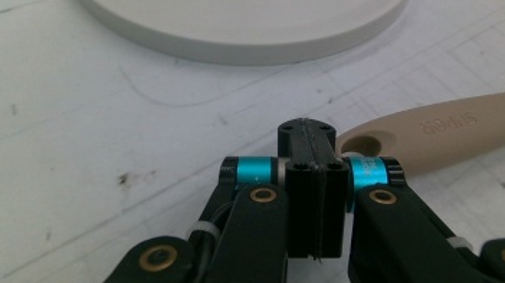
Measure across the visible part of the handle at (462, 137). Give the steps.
Real size ≈ 2.3 cm
Edges: (452, 101), (468, 158)
Size in the image = √((468 − 452)² + (158 − 101)²) = 59 px
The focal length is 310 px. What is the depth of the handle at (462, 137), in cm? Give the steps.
Depth = focal length × real size ÷ size in the image = 310 × 2.3 ÷ 59 = 12.1 cm
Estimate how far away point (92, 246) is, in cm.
9.9
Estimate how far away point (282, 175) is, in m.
0.081
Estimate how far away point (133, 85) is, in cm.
13.4
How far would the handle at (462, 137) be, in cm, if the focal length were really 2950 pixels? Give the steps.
Depth = focal length × real size ÷ size in the image = 2950 × 2.3 ÷ 59 = 115.0 cm
